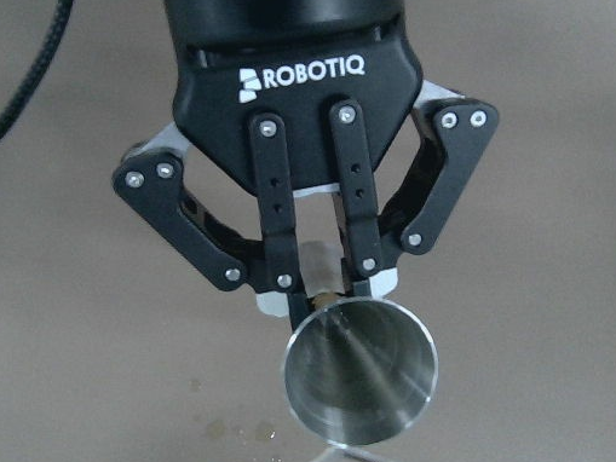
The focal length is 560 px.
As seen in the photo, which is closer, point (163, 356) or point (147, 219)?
point (147, 219)

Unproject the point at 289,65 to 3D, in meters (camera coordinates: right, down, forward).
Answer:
(-0.006, -0.055, 0.187)

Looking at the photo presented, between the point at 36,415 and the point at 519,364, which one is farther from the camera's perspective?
the point at 519,364

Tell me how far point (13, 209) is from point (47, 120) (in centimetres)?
6.4

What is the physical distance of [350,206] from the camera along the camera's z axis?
8.19 inches

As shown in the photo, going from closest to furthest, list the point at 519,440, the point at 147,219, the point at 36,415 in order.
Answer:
1. the point at 147,219
2. the point at 36,415
3. the point at 519,440

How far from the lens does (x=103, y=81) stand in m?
0.386

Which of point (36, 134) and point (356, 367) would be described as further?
point (36, 134)

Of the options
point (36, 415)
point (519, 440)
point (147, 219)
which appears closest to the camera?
point (147, 219)

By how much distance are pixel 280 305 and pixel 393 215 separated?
0.059 metres

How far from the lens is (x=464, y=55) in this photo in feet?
1.355

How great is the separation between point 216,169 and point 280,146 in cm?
19.6

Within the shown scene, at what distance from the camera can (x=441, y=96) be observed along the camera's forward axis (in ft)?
0.693

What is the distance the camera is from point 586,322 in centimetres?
38.6

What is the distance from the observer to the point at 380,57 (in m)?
0.191

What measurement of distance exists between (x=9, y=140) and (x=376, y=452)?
318 mm

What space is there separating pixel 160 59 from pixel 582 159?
0.309 meters

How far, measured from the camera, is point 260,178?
0.197 m

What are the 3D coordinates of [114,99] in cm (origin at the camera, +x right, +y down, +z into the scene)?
(-13.3, -9.0, 38.4)

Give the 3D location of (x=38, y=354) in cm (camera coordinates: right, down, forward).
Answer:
(-17.1, 7.9, 35.1)

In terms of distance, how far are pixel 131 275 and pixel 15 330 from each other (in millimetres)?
79

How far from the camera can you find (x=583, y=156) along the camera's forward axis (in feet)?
1.335

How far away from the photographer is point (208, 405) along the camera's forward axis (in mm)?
355
